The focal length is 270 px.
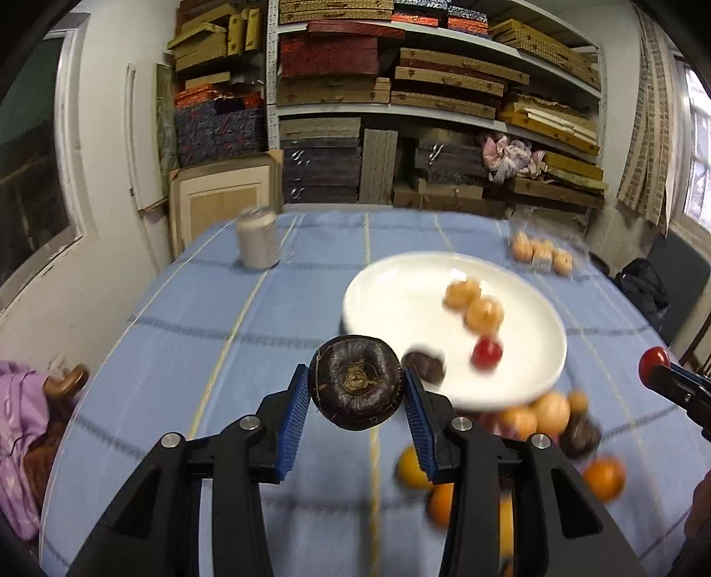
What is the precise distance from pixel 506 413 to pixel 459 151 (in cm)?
133.5

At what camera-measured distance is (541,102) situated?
962mm

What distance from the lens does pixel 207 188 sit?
1143mm

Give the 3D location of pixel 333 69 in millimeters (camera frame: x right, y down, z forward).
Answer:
(-100, -1001, 850)

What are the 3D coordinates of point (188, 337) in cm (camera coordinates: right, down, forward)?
(-19.9, 4.3, 27.8)

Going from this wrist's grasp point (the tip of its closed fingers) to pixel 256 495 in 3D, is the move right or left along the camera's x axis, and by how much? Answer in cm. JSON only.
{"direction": "left", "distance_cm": 2.5}

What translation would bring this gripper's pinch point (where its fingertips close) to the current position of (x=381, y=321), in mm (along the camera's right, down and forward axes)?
(28, -14, 172)

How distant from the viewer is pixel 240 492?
0.161 ft

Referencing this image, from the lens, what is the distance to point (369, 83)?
942mm

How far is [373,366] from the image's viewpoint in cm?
11.2

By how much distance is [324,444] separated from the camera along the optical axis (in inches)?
7.69

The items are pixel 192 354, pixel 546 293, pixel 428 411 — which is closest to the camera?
pixel 428 411

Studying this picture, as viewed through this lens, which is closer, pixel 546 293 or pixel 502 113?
pixel 546 293

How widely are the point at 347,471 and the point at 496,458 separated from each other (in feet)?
0.496

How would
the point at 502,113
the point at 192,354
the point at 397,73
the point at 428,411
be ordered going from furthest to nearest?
the point at 502,113 > the point at 397,73 > the point at 192,354 > the point at 428,411

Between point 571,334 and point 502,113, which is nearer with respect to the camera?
point 571,334

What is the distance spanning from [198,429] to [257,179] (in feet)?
4.004

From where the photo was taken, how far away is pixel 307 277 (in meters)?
0.392

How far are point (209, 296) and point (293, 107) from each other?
113.6 centimetres

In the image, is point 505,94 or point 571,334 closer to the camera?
point 571,334

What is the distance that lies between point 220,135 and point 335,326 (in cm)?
141.2

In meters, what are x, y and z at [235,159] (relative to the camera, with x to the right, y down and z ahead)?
(-0.601, -0.706, 1.123)

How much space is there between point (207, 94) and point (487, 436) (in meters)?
1.703

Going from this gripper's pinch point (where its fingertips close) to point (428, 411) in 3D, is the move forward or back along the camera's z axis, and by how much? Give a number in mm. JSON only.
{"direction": "back", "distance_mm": 46}

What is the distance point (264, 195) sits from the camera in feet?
3.854

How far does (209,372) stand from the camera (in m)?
0.245

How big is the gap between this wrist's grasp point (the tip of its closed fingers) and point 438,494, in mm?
102
